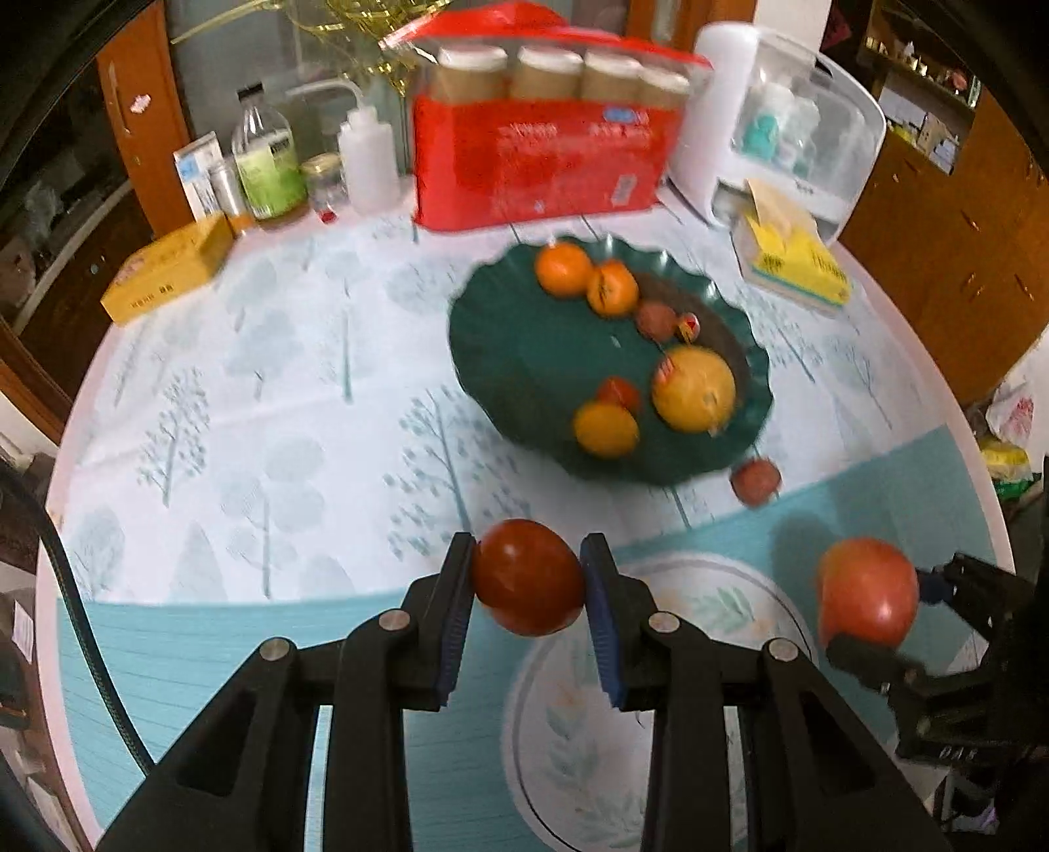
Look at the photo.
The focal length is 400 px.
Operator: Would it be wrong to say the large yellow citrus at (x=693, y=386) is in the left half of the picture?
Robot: yes
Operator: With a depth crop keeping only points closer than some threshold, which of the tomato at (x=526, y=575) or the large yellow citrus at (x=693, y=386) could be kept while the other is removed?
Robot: the tomato
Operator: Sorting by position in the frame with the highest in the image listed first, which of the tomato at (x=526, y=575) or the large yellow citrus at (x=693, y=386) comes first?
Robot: the large yellow citrus
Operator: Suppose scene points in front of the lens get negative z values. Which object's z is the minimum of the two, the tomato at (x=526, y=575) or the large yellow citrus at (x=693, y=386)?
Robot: the large yellow citrus
